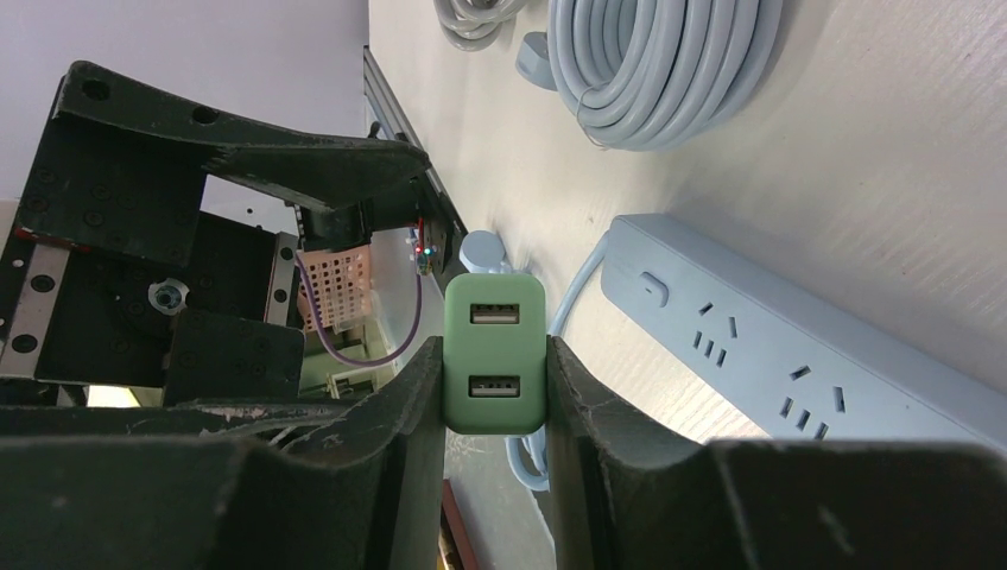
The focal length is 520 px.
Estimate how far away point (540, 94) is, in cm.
33.0
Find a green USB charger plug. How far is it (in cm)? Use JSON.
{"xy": [494, 302], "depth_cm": 12.8}
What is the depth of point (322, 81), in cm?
78.7
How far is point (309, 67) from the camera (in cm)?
76.4
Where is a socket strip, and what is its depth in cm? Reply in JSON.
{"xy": [816, 374], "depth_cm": 15.9}
